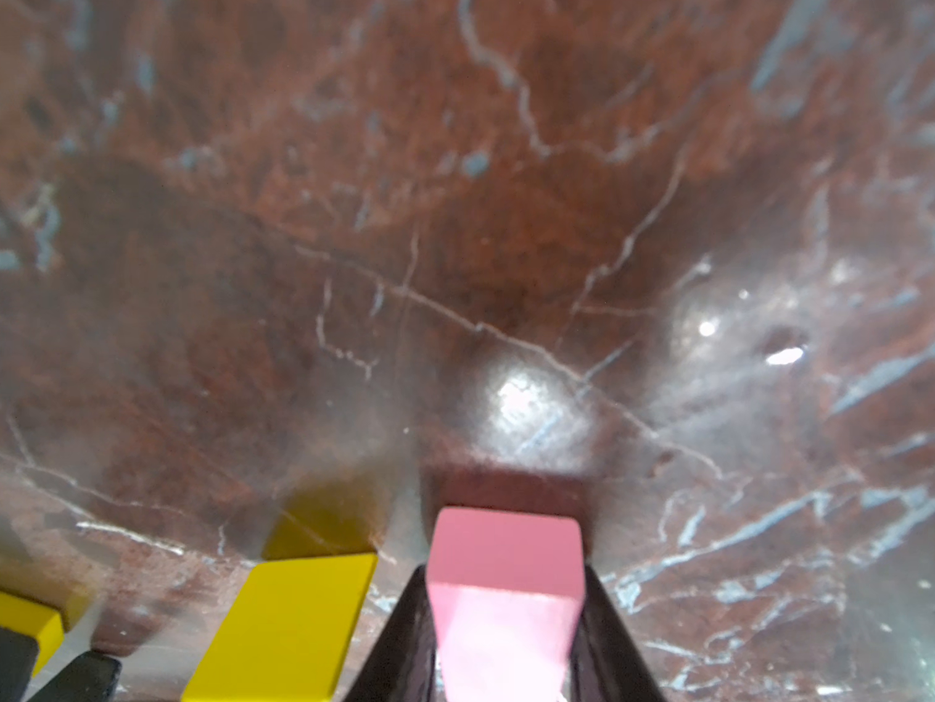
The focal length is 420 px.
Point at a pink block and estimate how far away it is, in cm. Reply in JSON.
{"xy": [507, 559], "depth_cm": 7.8}
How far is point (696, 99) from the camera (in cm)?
4.3
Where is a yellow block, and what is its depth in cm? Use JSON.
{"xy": [273, 659], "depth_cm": 8.8}
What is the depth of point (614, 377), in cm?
6.5
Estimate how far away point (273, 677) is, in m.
0.085
